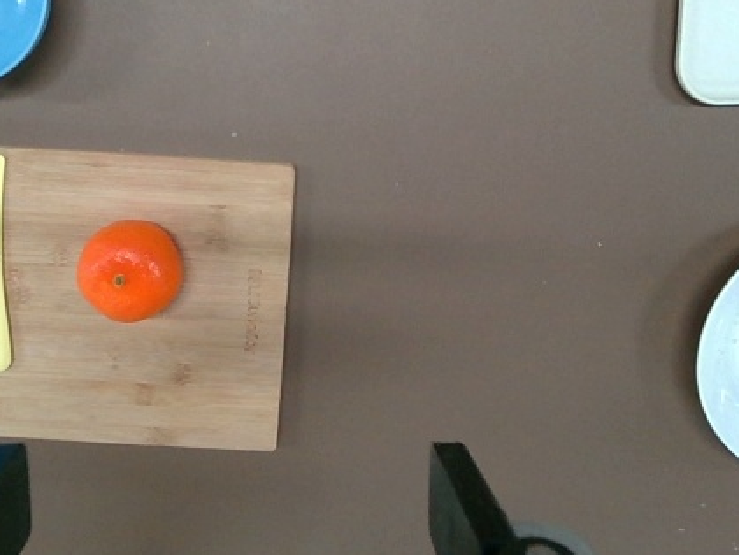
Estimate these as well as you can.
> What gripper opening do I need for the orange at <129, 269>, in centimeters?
About 7.5 cm, judging by the image.
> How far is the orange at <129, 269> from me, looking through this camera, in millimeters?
About 480 mm.
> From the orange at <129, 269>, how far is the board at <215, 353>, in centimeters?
Estimated: 11.7 cm.
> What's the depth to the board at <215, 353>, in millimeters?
The depth is 551 mm.
